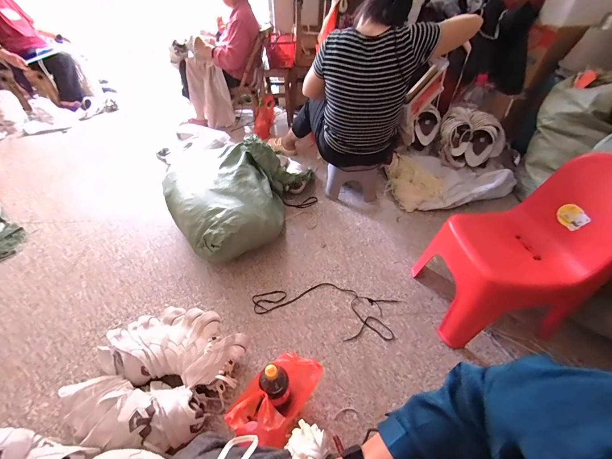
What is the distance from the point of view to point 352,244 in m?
1.26

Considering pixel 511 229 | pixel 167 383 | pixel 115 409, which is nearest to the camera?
pixel 115 409

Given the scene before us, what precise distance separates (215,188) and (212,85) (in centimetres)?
113.9

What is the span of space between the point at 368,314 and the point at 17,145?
2.42 metres

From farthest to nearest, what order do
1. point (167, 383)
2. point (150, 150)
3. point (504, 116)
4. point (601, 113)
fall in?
point (504, 116) → point (150, 150) → point (601, 113) → point (167, 383)

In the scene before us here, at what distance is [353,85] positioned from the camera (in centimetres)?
109.1

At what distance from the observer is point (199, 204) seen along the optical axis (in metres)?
1.07

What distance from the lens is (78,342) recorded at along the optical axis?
91.1 centimetres

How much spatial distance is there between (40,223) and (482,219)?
188.4 centimetres

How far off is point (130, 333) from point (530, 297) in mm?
1156

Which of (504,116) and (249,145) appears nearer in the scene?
(249,145)

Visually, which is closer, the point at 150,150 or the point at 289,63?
the point at 150,150

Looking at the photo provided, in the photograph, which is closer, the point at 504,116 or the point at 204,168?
the point at 204,168

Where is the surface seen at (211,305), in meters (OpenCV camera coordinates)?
(-0.362, 0.291, 1.040)

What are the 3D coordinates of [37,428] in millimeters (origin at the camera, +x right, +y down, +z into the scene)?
(-740, 548, 749)

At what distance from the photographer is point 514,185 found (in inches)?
60.24

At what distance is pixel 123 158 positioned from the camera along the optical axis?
5.225 ft

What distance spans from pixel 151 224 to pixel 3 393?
0.74m

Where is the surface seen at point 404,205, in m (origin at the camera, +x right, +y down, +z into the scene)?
(0.530, -0.128, 1.461)

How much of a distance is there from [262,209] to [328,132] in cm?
47.4

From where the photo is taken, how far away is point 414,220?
1.37 m

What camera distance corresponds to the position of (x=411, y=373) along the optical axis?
0.89 metres

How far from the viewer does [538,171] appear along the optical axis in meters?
1.40
